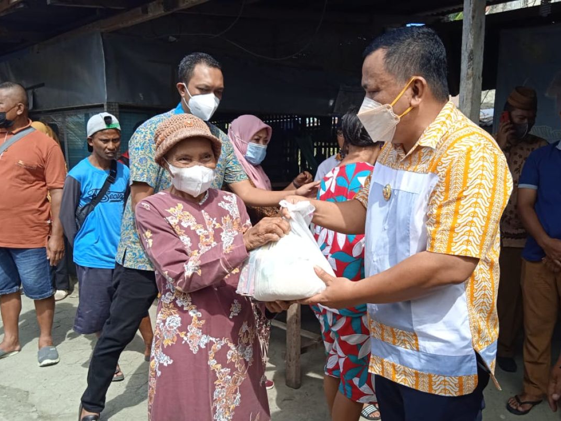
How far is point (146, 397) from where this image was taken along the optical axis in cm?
333

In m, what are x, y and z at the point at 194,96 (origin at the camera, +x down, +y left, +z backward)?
(-0.68, 0.51, -2.76)

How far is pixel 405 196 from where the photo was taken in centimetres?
148

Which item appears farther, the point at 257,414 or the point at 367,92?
the point at 257,414

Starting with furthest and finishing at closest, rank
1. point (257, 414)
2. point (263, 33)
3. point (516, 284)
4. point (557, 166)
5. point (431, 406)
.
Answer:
point (263, 33) > point (516, 284) > point (557, 166) > point (257, 414) > point (431, 406)

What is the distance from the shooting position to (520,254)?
3.62m

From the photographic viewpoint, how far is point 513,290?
3721 mm

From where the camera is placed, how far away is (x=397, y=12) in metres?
6.20

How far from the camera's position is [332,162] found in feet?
13.8

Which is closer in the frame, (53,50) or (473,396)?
(473,396)

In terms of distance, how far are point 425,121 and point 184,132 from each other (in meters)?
0.93

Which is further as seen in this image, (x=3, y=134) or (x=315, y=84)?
(x=315, y=84)

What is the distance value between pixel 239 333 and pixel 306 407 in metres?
1.53

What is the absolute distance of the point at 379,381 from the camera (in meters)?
1.74

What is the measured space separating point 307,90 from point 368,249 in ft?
16.0

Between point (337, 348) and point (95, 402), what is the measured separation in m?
1.52

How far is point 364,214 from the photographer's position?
1921 mm

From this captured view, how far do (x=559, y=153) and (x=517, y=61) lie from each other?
88.2 inches

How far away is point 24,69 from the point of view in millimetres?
6580

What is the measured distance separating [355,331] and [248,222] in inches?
29.8

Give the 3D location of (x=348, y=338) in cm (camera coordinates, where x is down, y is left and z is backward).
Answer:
(64, -34, -230)

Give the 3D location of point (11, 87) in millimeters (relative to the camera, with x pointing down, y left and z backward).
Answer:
(-1004, 2190, -3829)

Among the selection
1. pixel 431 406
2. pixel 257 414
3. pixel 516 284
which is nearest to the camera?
pixel 431 406
